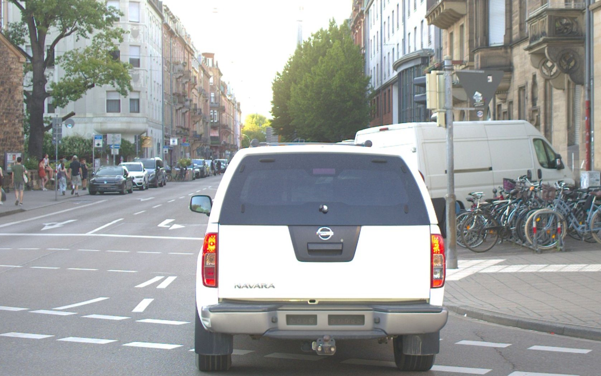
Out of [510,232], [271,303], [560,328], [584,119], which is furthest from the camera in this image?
[584,119]

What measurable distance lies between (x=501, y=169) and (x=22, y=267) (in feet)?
37.9

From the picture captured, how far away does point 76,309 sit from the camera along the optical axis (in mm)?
13834

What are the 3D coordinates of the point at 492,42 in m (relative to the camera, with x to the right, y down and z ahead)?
(7.05, -5.28, 44.96)

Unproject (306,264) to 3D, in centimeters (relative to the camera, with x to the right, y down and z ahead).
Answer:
(4, 51, 829)

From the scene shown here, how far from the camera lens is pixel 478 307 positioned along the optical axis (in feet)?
46.0

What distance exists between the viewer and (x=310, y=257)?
8275 mm

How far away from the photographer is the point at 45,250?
23.1 m

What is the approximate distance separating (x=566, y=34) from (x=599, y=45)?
109 centimetres

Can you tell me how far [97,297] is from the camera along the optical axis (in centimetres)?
1502

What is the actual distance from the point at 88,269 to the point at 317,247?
11.1m

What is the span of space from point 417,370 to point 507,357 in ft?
5.01

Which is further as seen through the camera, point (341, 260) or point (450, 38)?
point (450, 38)

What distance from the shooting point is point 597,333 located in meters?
11.8

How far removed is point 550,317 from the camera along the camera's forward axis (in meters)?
12.7

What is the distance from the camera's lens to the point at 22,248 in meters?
24.0

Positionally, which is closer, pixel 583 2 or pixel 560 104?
pixel 583 2

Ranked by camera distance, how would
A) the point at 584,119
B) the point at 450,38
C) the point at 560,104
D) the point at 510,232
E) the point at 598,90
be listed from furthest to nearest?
the point at 450,38 > the point at 560,104 > the point at 584,119 > the point at 598,90 > the point at 510,232

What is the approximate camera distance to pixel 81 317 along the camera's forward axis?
1302 cm

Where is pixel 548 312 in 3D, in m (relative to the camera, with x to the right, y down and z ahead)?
(2.68, 1.33, 13.23)

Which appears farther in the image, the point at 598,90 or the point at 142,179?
the point at 142,179

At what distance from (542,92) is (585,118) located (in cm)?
528

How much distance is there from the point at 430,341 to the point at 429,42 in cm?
6638
